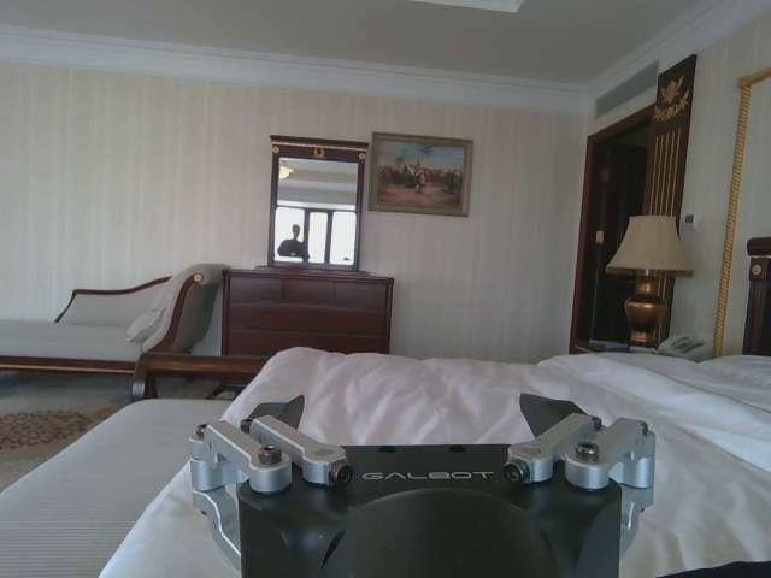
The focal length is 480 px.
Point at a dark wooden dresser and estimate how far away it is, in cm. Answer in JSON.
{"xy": [277, 310], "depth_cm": 325.7}
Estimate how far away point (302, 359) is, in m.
1.602
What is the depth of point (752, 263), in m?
2.148
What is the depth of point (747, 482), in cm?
85.5
